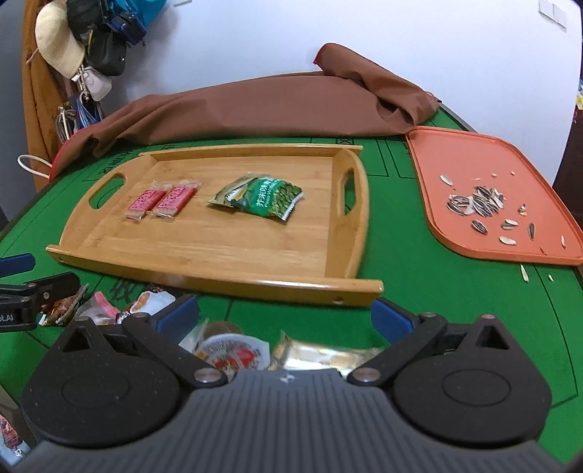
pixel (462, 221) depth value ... 27 cm
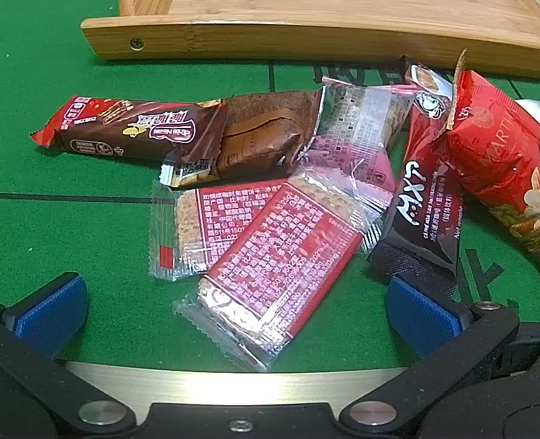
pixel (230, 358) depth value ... 14 cm
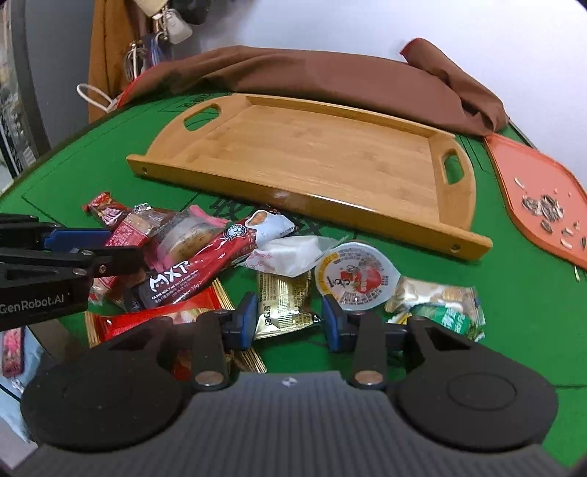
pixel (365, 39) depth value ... 79 cm
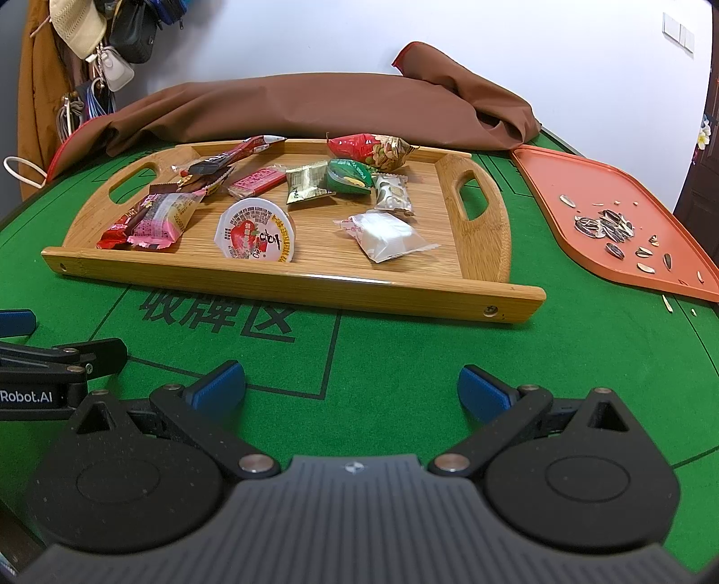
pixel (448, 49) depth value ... 76 cm
